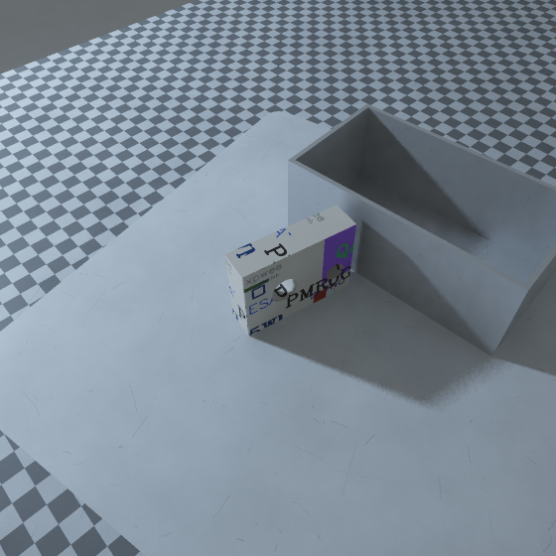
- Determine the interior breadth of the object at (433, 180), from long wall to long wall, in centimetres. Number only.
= 8.0
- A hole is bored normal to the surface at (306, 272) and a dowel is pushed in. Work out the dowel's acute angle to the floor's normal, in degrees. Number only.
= 90
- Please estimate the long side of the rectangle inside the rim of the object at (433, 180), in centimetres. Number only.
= 15.6
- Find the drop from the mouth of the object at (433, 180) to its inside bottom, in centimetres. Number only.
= 6.0
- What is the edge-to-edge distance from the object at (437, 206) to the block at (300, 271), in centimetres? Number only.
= 0.7
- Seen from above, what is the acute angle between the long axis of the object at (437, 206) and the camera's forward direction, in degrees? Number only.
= 47
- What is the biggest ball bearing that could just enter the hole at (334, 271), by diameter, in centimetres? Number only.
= 1.3
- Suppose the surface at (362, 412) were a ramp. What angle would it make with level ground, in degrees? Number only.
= 0
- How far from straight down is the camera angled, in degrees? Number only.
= 40
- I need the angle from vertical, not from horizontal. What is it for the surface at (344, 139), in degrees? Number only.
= 0
